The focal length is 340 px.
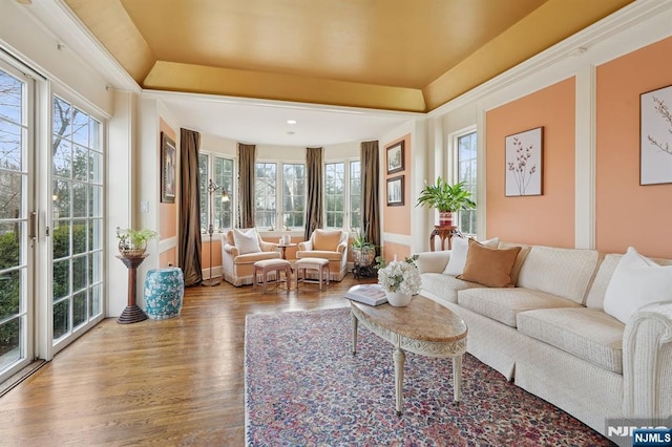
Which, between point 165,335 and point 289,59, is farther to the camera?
point 289,59

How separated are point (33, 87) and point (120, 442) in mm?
2538

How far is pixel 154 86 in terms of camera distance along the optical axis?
12.7 feet

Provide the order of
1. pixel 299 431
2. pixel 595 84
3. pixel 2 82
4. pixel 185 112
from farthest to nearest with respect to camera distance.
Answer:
pixel 185 112
pixel 595 84
pixel 2 82
pixel 299 431

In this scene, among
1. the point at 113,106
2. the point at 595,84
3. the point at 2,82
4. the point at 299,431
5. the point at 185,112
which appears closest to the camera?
the point at 299,431

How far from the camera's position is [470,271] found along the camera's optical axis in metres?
3.13

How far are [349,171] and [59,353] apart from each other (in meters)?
5.22

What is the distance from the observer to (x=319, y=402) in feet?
6.70

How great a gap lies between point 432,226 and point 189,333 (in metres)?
3.40

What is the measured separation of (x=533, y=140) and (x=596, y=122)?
0.60 metres

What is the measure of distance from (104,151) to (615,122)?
4.79 m

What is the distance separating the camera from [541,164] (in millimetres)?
3279

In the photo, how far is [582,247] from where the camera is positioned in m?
2.89

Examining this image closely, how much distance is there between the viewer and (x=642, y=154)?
8.06ft

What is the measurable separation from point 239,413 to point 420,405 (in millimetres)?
1062

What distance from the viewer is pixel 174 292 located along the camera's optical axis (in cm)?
369

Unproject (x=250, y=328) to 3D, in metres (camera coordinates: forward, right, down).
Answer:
(3.33, -0.85, 1.04)

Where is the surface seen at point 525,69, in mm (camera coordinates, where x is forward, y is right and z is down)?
(3260, 1837, -1491)

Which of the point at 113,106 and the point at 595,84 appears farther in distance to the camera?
the point at 113,106

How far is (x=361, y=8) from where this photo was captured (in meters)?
2.79

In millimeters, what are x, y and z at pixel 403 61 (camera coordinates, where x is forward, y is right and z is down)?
(3834, 772, -1849)

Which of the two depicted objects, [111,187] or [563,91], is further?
[111,187]

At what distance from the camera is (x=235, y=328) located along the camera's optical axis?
11.1ft
